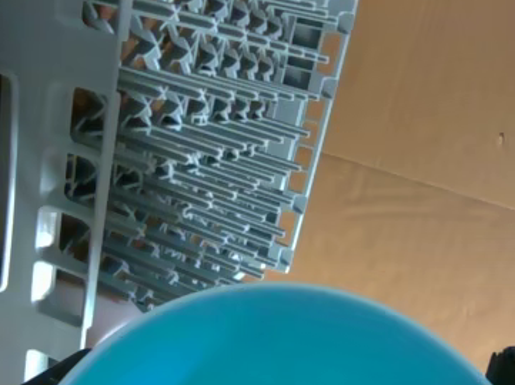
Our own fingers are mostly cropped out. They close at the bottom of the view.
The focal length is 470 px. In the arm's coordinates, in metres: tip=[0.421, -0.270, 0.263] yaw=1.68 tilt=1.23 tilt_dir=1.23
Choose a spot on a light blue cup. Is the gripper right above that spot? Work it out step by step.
Light blue cup: at (270, 372)
Going straight down, the gripper lands at: (292, 372)
Offset right in the image: about -0.001 m
Offset up in the image: about -0.001 m
Image right, in the arm's axes = (cos(yaw), sin(yaw)) = (cos(1.68), sin(1.68)) = (-0.109, 0.994)
Image up, in the arm's axes = (-sin(yaw), cos(yaw)) = (-0.994, -0.109)
Move = offset right * image right + offset up * image up = -0.001 * (-0.109, 0.994) + (-0.001) * (-0.994, -0.109) = (0.001, -0.001) m
New position = tip + move = (0.421, -0.270) + (0.001, -0.001) = (0.422, -0.271) m
Length of the move = sqrt(0.001^2 + (-0.001)^2) = 0.001 m
Lined up (within 0.02 m)? 0.001 < 0.02, so yes
